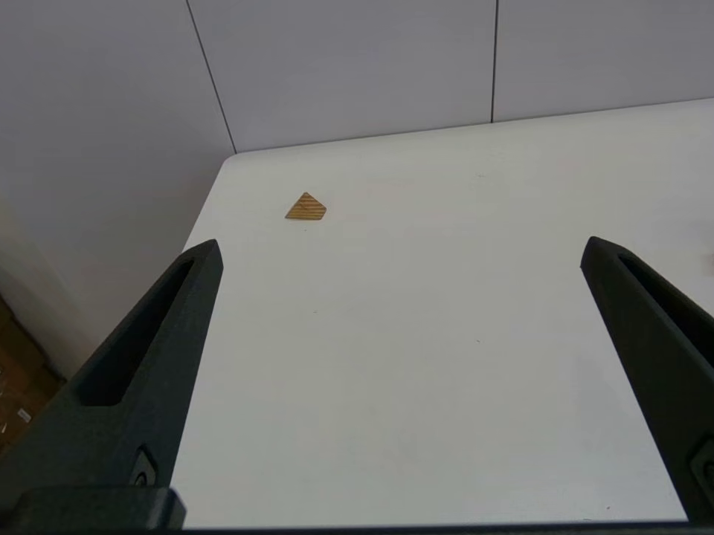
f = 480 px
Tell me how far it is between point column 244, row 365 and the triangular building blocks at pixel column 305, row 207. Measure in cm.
24.5
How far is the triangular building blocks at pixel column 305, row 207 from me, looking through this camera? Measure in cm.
60.5
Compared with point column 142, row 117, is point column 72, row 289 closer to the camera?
no
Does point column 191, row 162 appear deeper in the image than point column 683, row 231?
yes
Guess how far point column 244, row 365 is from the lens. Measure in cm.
42.3
